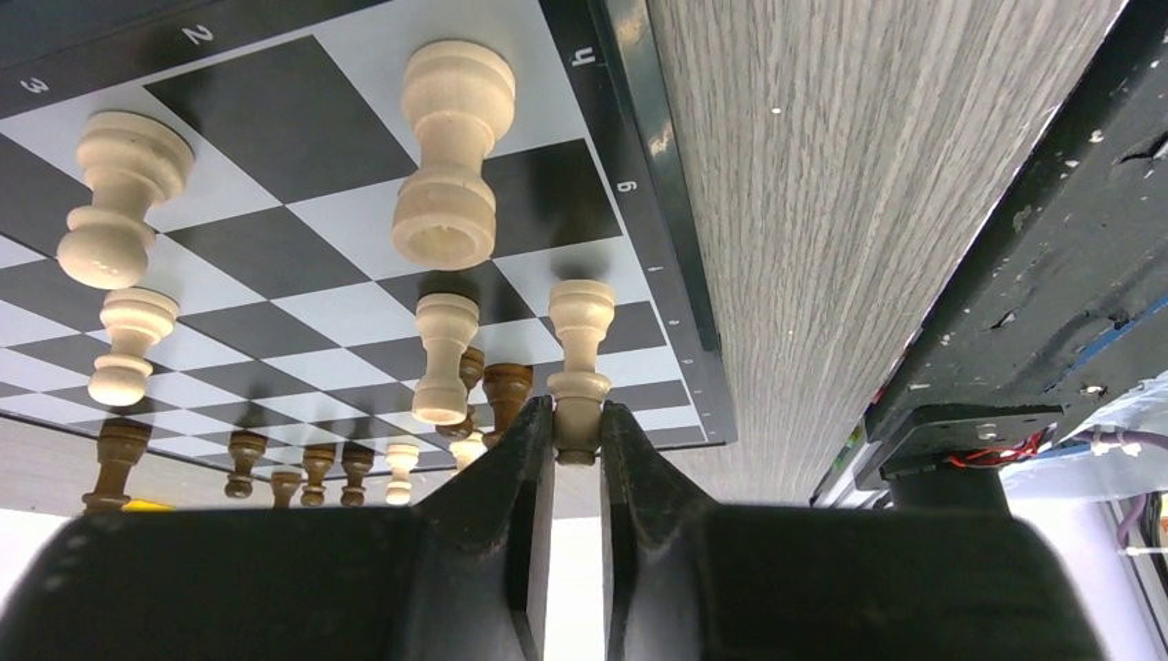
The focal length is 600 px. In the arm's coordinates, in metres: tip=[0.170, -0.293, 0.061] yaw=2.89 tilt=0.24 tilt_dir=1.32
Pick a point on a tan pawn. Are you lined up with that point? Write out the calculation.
Tan pawn: at (579, 332)
Going straight down, the gripper lands at: (572, 302)
Error right in the image ≈ 0.002 m
Error up in the image ≈ 0.016 m, after correcting for the viewing angle (in raw pixels, the point is below the landing spot)
Image right, in the arm's axes = (cos(yaw), sin(yaw)) = (cos(2.89), sin(2.89)) = (-0.969, 0.249)
Image up, in the arm's axes = (-sin(yaw), cos(yaw)) = (-0.249, -0.969)
Move = error right × image right + error up × image up = 0.002 × (-0.969, 0.249) + 0.016 × (-0.249, -0.969) = (-0.006, -0.015) m
Target = tip + move = (0.170, -0.293) + (-0.006, -0.015) = (0.164, -0.308) m
Distance to move = √((-0.006)² + (-0.015)²) = 0.016 m
Lined up (within 0.02 m)? 0.016 < 0.02, so yes
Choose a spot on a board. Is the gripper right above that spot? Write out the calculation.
Board: at (276, 138)
Going straight down, the gripper lands at: (572, 302)
Error right in the image ≈ -0.051 m
Error up in the image ≈ 0.064 m
Image right, in the arm's axes = (cos(yaw), sin(yaw)) = (cos(2.89), sin(2.89)) = (-0.969, 0.249)
Image up, in the arm's axes = (-sin(yaw), cos(yaw)) = (-0.249, -0.969)
Move = error right × image right + error up × image up = -0.051 × (-0.969, 0.249) + 0.064 × (-0.249, -0.969) = (0.033, -0.075) m
Target = tip + move = (0.170, -0.293) + (0.033, -0.075) = (0.203, -0.368) m
Distance to move = √(0.033² + (-0.075)²) = 0.082 m
Lined up (within 0.02 m)? 0.082 ≥ 0.02, so no
